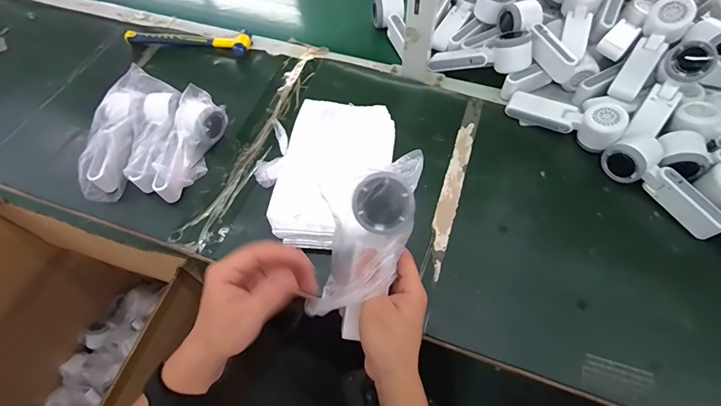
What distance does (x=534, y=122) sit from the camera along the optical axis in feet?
1.972

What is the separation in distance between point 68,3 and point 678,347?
4.109 ft

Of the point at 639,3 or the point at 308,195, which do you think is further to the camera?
the point at 639,3

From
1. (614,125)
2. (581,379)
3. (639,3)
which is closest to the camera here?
(581,379)

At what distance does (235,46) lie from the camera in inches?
27.54

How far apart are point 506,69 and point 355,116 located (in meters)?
0.263

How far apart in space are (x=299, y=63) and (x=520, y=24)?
383mm

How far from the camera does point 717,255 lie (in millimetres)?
494

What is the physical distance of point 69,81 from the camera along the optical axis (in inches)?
27.29

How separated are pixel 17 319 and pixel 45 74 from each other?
0.567 m

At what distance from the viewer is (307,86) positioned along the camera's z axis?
2.129 feet

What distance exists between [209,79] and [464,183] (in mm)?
485

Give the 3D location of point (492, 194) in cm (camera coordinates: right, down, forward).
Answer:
(19.4, -1.3, 54.7)

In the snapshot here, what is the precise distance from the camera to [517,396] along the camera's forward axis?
123.5cm

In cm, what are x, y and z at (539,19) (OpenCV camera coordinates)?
(28.8, -29.5, 60.3)

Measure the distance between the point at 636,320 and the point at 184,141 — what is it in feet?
2.133

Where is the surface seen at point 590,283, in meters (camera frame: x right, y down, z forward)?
(0.297, 0.104, 0.482)

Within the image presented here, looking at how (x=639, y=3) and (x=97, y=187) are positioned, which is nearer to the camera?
(x=97, y=187)

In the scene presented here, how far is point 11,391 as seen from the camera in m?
0.876

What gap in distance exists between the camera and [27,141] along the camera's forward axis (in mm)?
624

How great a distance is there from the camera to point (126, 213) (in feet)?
1.819

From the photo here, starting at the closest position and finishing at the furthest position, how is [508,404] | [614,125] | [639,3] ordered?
1. [614,125]
2. [639,3]
3. [508,404]

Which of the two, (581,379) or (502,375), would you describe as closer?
(581,379)
